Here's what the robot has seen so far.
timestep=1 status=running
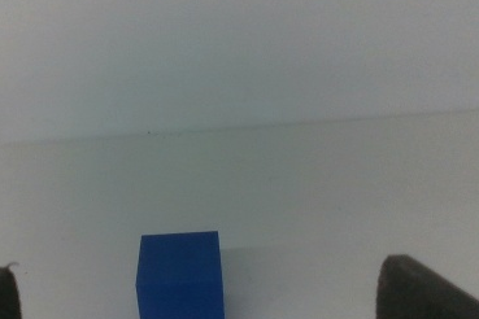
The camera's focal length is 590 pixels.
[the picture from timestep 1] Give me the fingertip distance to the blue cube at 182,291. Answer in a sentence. The gap is 223 millimeters.
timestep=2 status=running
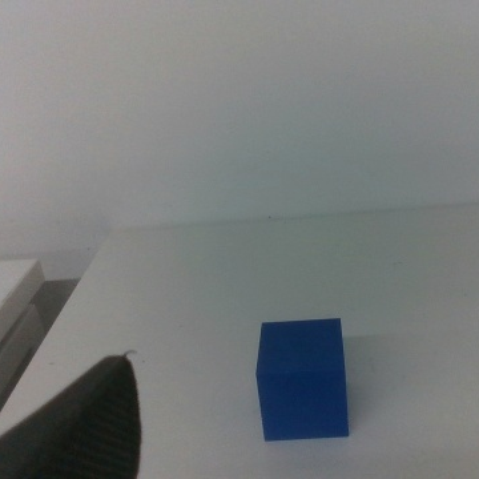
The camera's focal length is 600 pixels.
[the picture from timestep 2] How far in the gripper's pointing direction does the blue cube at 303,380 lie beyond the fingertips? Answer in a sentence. It's 187 millimeters.
